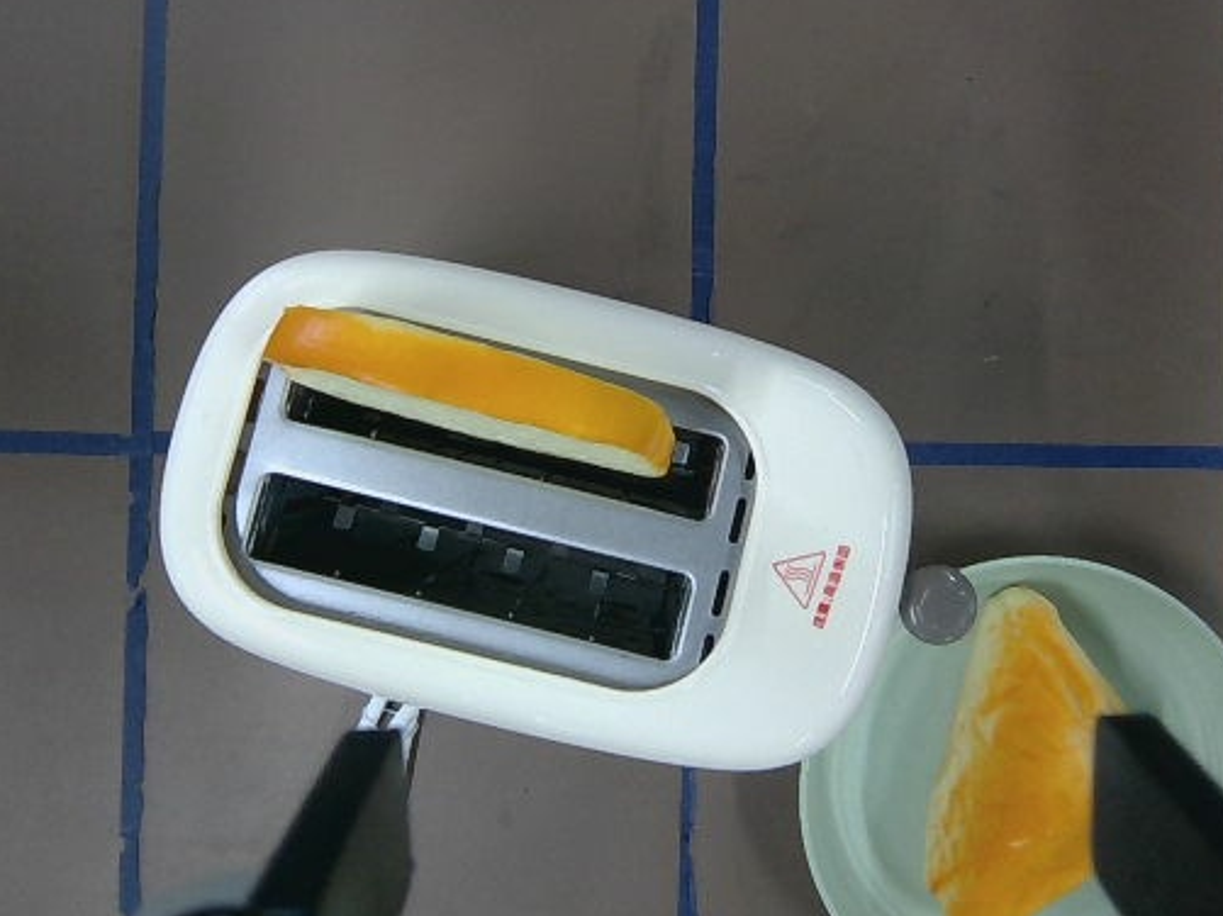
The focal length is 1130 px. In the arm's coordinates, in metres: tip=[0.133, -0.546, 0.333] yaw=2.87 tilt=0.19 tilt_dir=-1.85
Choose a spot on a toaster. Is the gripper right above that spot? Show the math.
Toaster: pixel (697, 615)
Going straight down, the gripper lands at: (701, 577)
Gap right in the image ≈ -0.002 m
Gap up in the image ≈ -0.011 m
Image right, in the arm's axes = (cos(yaw), sin(yaw)) = (cos(2.87), sin(2.87)) = (-0.963, 0.268)
Image up, in the arm's axes = (-sin(yaw), cos(yaw)) = (-0.268, -0.963)
Move = gap right · image right + gap up · image up = -0.002 · (-0.963, 0.268) + (-0.011) · (-0.268, -0.963) = (0.005, 0.010) m
Target = tip + move = (0.133, -0.546) + (0.005, 0.010) = (0.138, -0.536) m
Distance to move = √(0.005² + 0.010²) = 0.011 m
Lined up (within 0.02 m)? 0.011 < 0.02, so yes
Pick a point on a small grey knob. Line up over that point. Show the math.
Small grey knob: pixel (936, 610)
Going straight down, the gripper lands at: (701, 577)
Gap right in the image ≈ 0.072 m
Gap up in the image ≈ -0.014 m
Image right, in the arm's axes = (cos(yaw), sin(yaw)) = (cos(2.87), sin(2.87)) = (-0.963, 0.268)
Image up, in the arm's axes = (-sin(yaw), cos(yaw)) = (-0.268, -0.963)
Move = gap right · image right + gap up · image up = 0.072 · (-0.963, 0.268) + (-0.014) · (-0.268, -0.963) = (-0.066, 0.033) m
Target = tip + move = (0.133, -0.546) + (-0.066, 0.033) = (0.067, -0.513) m
Distance to move = √((-0.066)² + 0.033²) = 0.074 m
Lined up to begin with (within 0.02 m)? 0.074 ≥ 0.02, so no
